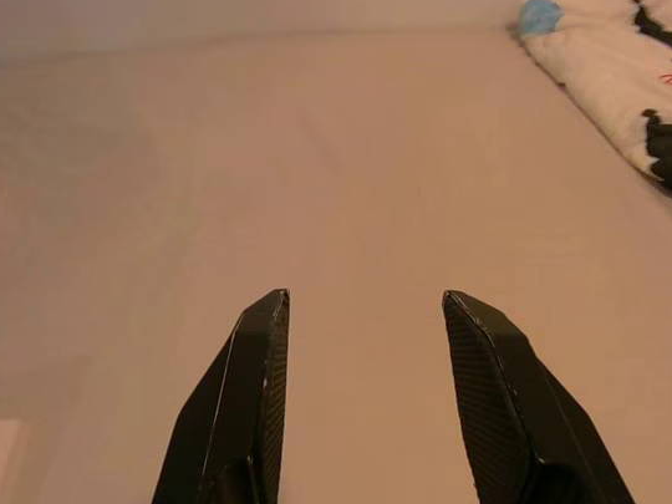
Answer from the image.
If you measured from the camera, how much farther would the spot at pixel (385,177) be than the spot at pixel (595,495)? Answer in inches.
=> 22.7 in.
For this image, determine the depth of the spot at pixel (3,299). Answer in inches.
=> 20.8 in.
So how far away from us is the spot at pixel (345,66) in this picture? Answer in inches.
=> 32.7 in.
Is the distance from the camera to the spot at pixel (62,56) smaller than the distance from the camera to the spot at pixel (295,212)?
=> Nope.
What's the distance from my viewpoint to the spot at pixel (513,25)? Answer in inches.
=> 37.5 in.
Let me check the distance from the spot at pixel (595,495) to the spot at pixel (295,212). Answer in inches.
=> 21.4 in.
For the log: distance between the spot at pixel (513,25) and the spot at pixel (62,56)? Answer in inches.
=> 33.1 in.
